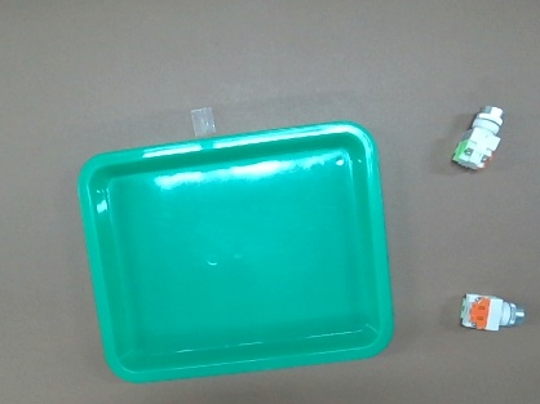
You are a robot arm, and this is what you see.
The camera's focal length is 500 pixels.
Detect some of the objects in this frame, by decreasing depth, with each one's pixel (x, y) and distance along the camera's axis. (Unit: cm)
green plastic tray: [261, 249], 58.7 cm
clear tape piece: [202, 118], 56.9 cm
white orange toy figure: [479, 311], 56.7 cm
white orange toy figure: [474, 150], 55.2 cm

